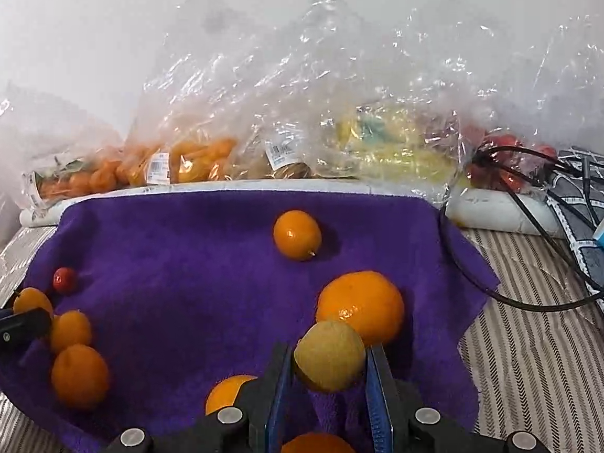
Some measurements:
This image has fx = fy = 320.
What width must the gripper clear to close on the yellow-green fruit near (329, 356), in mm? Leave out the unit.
24
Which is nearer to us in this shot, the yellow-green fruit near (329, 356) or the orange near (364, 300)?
yellow-green fruit
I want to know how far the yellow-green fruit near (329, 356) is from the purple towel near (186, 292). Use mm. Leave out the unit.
143
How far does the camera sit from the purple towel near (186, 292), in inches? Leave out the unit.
8.3
